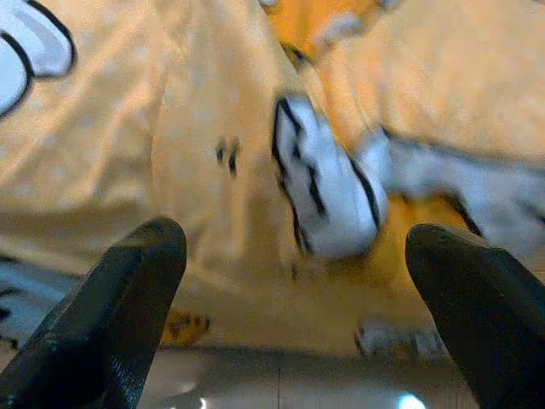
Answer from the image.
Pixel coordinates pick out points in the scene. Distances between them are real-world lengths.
The spot at pixel column 473, row 42 and the spot at pixel column 526, row 101 are 64 mm apart.
The z-distance from the camera to the spot at pixel column 370, row 32 is 288 mm.
The range from the camera to the spot at pixel column 526, row 101 is 260 mm.
Seen from the camera, the spot at pixel column 242, row 226 lies at a depth of 286 mm.
